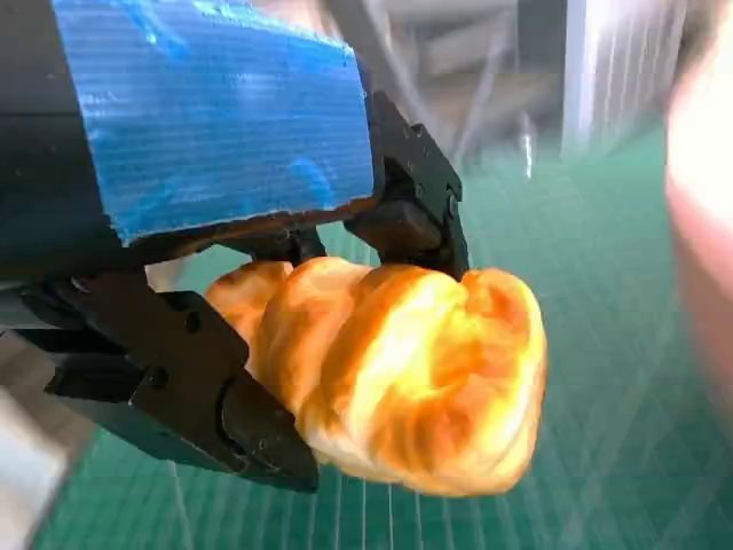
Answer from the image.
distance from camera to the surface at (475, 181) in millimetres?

320 mm, roughly.

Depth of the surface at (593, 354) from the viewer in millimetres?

186 mm.

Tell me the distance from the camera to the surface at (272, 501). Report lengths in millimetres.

168 mm or so.

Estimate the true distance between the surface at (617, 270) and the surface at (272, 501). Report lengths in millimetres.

The distance is about 190 mm.

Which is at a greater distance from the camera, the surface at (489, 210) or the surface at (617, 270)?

the surface at (489, 210)

